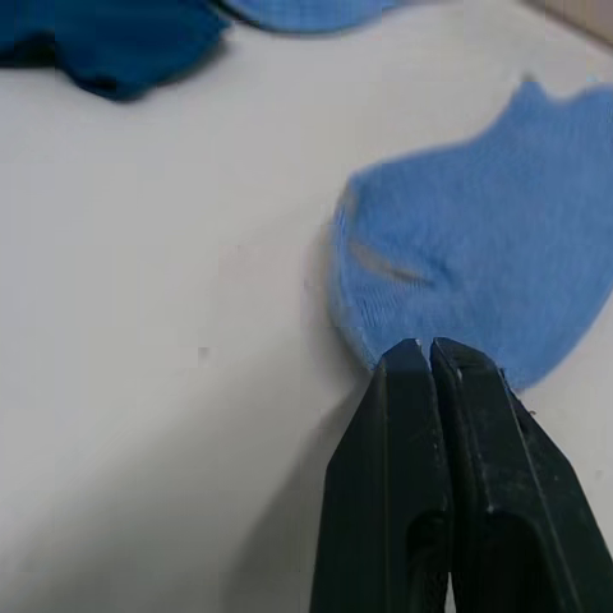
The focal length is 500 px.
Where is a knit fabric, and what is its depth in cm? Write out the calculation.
Location: (493, 243)
Edges: (415, 155), (592, 321)
Span in the image = √((592 − 415)² + (321 − 155)²) = 243 px
Actual span ≈ 7.8 cm
Distance = focal length × actual span ÷ span in the image = 500 × 7.8 ÷ 243 = 16.0 cm
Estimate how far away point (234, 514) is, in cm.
9.1
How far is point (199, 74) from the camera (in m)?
0.180
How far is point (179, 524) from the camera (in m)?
0.088
